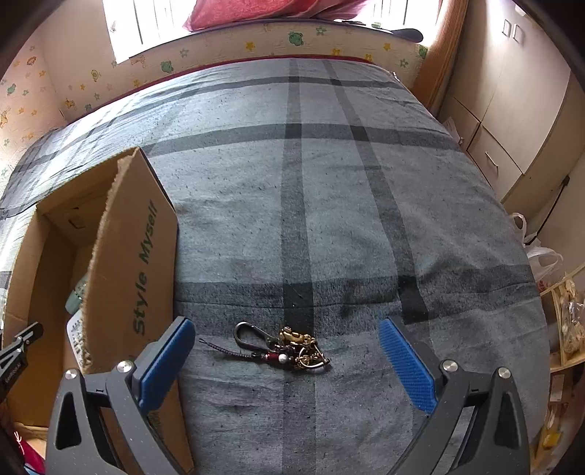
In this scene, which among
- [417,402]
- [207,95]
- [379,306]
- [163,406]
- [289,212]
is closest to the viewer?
[417,402]

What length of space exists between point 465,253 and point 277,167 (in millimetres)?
272

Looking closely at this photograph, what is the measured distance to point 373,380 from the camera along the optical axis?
0.161 metres

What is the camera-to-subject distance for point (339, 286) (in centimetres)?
20.7

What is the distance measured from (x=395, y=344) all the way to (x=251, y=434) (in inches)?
5.75

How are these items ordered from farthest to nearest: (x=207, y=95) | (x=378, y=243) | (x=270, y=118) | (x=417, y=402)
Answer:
(x=207, y=95) → (x=270, y=118) → (x=378, y=243) → (x=417, y=402)

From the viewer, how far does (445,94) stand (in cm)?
82.7

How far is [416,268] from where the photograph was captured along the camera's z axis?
0.211 metres

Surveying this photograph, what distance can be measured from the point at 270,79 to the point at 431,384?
688mm

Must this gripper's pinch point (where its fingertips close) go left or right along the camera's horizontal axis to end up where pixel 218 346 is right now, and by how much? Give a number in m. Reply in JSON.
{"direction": "left", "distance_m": 0.064}

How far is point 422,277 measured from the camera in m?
0.206

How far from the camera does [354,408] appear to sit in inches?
5.93

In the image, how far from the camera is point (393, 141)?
33.0 cm

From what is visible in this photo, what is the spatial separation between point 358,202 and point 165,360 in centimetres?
25.2

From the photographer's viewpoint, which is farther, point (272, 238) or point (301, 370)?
point (272, 238)

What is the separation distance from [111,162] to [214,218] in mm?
139

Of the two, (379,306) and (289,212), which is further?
(289,212)

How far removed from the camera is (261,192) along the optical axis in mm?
274

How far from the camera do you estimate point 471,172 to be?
282 mm

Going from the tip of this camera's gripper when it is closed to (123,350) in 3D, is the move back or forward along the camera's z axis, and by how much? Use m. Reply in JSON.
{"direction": "back", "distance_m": 0.018}

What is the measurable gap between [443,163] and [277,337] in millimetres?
373

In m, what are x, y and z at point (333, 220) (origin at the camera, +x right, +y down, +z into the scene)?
(0.050, -0.037, 0.245)

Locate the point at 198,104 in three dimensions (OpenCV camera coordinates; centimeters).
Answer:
(-22.5, -37.3, 44.2)

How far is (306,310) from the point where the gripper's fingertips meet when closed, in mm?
73

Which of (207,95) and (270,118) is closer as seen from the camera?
(270,118)

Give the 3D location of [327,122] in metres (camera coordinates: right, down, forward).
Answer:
(0.071, -0.241, 0.361)

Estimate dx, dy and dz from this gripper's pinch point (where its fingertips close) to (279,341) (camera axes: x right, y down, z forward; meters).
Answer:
(-0.009, 0.040, 0.058)
